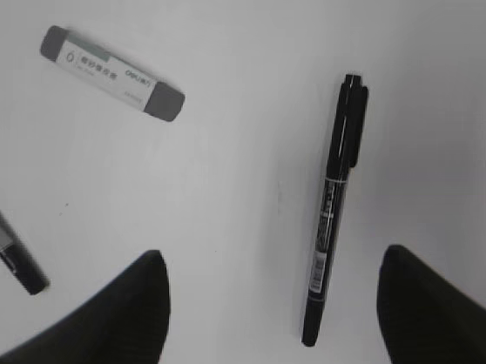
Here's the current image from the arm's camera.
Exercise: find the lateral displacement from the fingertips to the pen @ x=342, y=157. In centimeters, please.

Right 3.3 cm.

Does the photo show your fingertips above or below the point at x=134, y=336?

Above.

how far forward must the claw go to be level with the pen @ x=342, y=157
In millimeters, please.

Around 89 mm.

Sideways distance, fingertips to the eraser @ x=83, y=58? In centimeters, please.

Left 8.3 cm.

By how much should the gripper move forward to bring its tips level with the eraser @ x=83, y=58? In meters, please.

Around 0.100 m.

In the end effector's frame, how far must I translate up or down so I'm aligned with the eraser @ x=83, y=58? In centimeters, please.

Up 4.8 cm.

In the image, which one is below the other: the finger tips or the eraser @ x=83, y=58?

The finger tips.

